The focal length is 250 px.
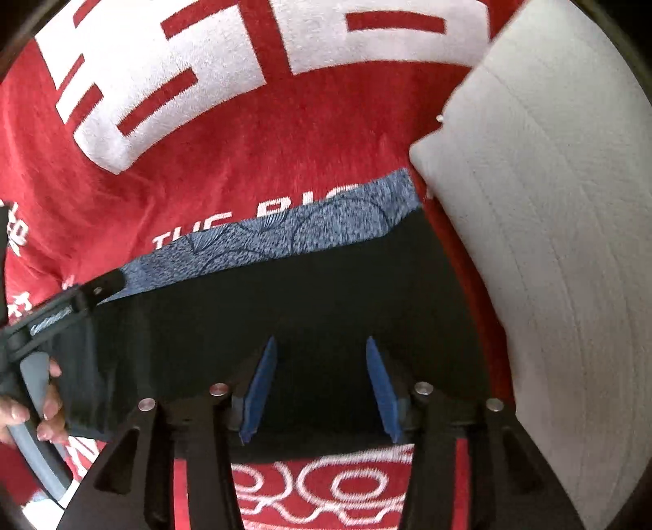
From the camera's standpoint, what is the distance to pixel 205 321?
0.509 feet

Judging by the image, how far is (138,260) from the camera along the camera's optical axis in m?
0.184

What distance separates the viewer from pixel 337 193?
0.171 m

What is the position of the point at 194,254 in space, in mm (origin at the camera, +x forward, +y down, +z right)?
(173, -16, -96)

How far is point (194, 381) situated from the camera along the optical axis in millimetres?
142

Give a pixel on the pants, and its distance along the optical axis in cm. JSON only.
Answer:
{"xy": [285, 310], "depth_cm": 14.7}

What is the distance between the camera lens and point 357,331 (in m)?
0.134

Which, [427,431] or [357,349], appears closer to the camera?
[427,431]

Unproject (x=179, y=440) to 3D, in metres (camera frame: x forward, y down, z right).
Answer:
(0.061, 0.056, -0.048)

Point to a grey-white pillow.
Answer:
(550, 245)

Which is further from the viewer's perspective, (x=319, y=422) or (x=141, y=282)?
(x=141, y=282)

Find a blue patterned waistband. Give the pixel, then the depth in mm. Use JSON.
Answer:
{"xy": [285, 237], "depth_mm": 163}

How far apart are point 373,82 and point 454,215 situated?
4.72 inches

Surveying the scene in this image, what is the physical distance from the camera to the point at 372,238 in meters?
0.151

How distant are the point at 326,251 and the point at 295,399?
90mm

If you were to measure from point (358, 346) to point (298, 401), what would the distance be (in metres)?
0.046

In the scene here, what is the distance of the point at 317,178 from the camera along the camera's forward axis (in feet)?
0.608

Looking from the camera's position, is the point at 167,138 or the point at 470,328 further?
the point at 167,138

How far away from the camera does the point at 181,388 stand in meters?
0.142

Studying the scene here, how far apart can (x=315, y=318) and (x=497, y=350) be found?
0.115 m
